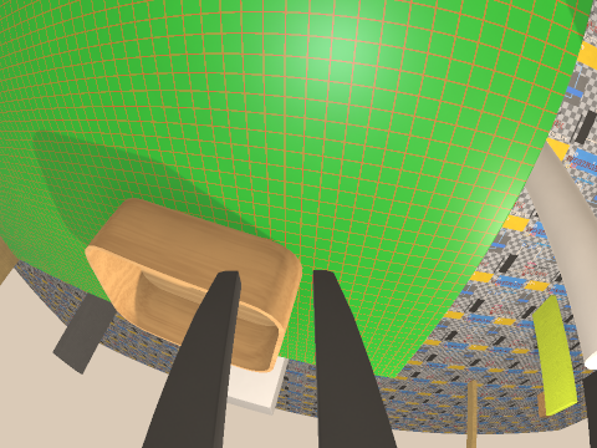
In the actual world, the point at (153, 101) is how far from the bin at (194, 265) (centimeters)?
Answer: Approximately 11.4 centimeters.
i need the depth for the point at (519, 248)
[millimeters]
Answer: Maybe 1153 millimeters.
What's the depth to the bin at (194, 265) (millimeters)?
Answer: Around 215 millimeters.
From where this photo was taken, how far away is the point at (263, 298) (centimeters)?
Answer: 20.9 centimeters.
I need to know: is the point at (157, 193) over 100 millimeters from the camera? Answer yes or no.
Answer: Yes
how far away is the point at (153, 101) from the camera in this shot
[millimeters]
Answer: 179 millimeters, roughly.
